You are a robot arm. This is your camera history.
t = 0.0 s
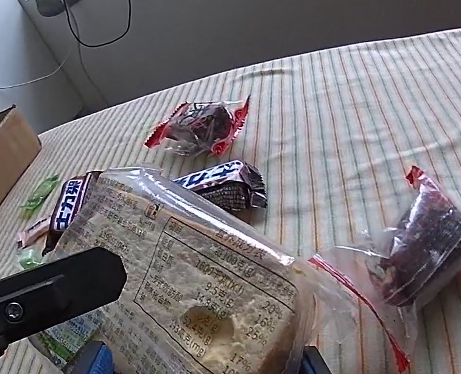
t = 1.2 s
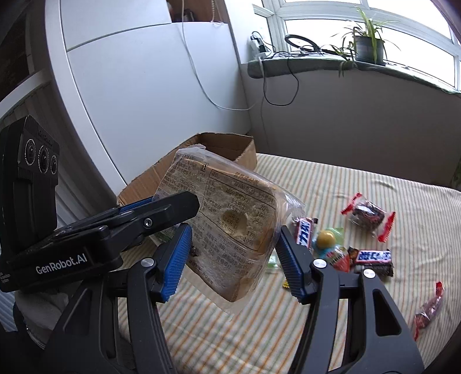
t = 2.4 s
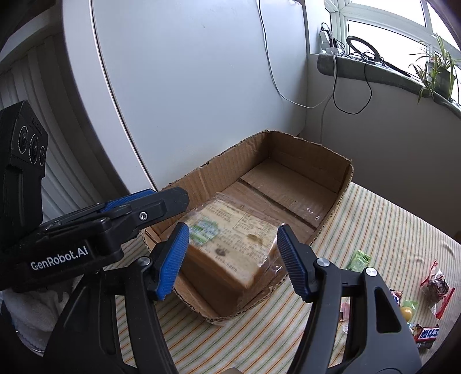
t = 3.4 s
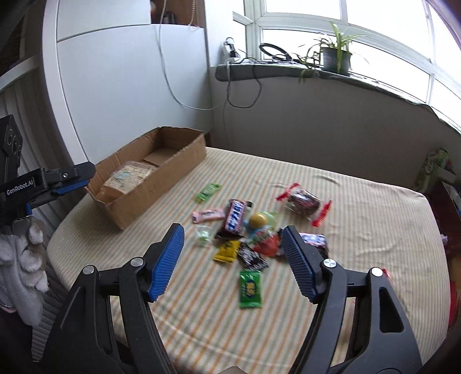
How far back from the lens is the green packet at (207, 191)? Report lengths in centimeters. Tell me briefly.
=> 31.9 cm, roughly.
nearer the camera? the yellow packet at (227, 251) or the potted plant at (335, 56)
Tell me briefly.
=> the yellow packet
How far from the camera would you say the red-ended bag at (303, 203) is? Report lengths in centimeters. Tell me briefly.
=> I'd estimate 25.4 cm.
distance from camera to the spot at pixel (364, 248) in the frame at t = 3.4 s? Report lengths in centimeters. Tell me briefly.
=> Somewhere near 20.0 cm.
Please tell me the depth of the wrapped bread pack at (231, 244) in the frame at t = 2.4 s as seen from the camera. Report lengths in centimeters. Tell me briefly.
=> The depth is 17.7 cm.
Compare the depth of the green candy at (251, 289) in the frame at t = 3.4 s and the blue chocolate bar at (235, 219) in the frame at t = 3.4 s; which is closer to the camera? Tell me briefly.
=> The green candy is closer.
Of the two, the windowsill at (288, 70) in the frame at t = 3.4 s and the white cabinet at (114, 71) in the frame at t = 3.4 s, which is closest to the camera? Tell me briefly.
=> I'd say the white cabinet.
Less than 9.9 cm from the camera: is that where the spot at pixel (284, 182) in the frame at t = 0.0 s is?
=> no
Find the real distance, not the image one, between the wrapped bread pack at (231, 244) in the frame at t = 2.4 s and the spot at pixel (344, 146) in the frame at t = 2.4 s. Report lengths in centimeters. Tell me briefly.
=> roughly 62.0 cm
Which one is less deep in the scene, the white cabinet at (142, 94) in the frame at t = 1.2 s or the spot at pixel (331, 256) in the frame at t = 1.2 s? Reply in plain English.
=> The spot at pixel (331, 256) in the frame at t = 1.2 s, it seems.
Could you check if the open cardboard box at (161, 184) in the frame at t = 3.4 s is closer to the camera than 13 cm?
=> no
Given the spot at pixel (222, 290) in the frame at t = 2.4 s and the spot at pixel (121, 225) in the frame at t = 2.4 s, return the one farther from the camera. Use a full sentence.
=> The farther one is the spot at pixel (222, 290) in the frame at t = 2.4 s.
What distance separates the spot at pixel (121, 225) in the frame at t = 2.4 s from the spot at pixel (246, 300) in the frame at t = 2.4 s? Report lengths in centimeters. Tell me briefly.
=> Around 15.0 cm, point to point.
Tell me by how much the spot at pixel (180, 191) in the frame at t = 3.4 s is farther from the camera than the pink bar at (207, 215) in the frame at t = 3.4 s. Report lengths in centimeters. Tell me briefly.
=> Estimated 5.3 cm.
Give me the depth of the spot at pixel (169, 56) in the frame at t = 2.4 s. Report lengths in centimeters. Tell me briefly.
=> Roughly 19.7 cm from the viewpoint.
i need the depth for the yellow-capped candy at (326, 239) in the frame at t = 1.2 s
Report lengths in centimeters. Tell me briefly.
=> Roughly 20.7 cm from the viewpoint.
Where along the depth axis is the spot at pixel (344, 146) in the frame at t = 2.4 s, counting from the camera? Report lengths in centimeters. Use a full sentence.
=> The camera is 57.4 cm from the spot at pixel (344, 146) in the frame at t = 2.4 s.
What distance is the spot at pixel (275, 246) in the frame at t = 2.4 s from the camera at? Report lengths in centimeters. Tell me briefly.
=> Somewhere near 17.1 cm.
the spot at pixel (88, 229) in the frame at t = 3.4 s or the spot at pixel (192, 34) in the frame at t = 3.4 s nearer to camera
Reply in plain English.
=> the spot at pixel (88, 229) in the frame at t = 3.4 s
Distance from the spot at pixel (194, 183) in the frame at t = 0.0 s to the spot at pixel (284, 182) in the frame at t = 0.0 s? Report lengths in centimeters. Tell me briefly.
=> Just about 5.4 cm.
